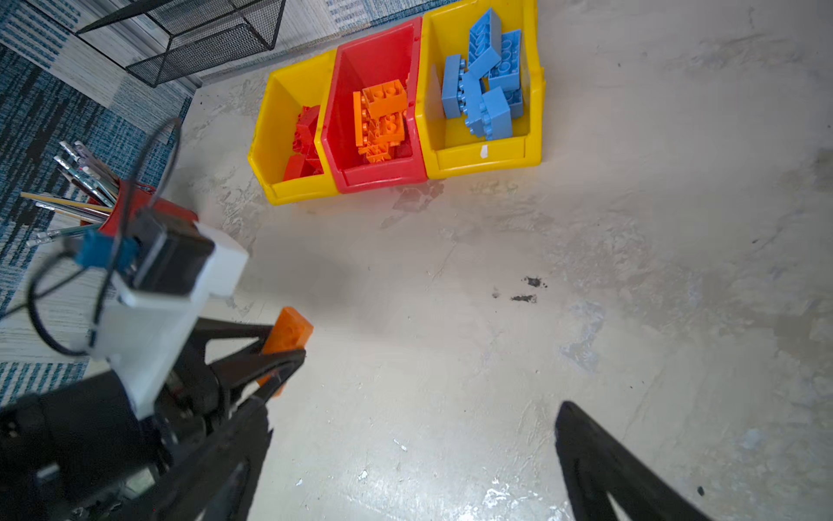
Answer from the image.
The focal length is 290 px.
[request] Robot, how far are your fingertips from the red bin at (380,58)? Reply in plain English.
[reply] From the fingertips, the distance to the red bin at (380,58) comes to 0.429 metres.
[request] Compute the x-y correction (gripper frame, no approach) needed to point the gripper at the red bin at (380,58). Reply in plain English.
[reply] Aligning the claw with the red bin at (380,58) in the end effector's frame takes 0.046 metres to the left and 0.136 metres up.
